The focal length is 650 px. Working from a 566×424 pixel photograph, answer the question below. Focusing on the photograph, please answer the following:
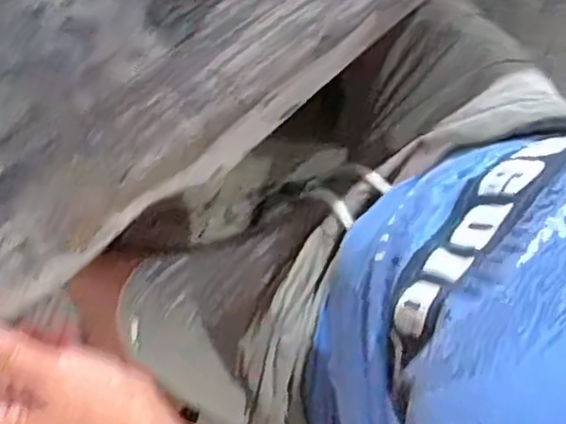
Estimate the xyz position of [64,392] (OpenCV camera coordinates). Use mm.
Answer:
(-133, 107, 403)

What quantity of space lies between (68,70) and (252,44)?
0.13 meters

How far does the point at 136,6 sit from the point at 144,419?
0.27 meters

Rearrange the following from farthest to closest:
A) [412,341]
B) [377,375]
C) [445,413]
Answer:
[377,375], [412,341], [445,413]

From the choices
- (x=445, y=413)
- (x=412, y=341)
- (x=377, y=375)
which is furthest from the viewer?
(x=377, y=375)

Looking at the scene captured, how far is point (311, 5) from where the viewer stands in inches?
17.77

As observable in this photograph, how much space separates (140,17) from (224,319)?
279mm

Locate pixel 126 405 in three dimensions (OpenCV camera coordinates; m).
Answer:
(-0.098, 0.117, 0.417)

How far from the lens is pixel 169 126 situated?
0.42 meters

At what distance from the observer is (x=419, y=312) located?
0.33 meters

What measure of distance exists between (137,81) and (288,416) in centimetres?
28.9

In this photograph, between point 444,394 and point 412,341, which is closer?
point 444,394

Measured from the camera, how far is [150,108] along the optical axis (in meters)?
0.42

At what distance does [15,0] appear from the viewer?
41.9 centimetres

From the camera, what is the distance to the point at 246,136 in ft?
1.52

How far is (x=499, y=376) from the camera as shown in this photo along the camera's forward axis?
24.6 cm

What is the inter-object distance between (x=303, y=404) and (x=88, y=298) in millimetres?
318

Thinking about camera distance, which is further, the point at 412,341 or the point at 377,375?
the point at 377,375

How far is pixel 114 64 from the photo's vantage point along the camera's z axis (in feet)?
1.39

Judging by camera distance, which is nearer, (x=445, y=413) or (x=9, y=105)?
(x=445, y=413)

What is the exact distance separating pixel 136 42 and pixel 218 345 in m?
0.28

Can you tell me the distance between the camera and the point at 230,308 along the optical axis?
59.0 centimetres

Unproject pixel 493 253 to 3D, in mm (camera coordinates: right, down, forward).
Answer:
(96, 17, 318)
